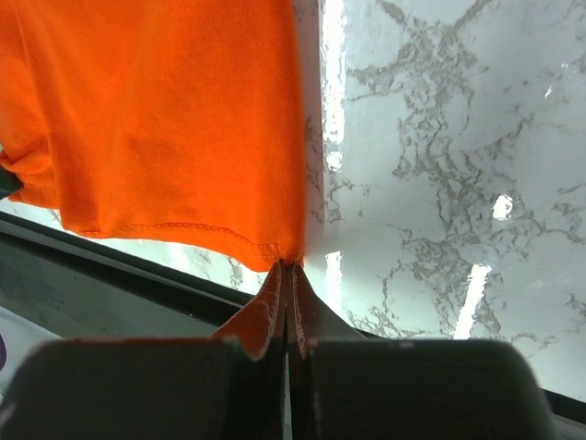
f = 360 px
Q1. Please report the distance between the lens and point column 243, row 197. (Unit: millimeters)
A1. 136 millimeters

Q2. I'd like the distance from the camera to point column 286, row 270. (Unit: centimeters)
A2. 13.4 centimeters

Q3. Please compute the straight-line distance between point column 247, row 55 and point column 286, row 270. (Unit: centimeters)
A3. 7.4 centimeters

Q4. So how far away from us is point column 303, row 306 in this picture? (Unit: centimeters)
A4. 9.7 centimeters

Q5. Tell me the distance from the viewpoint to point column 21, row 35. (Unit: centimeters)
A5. 14.5 centimeters

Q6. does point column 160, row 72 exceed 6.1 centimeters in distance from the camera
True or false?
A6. True

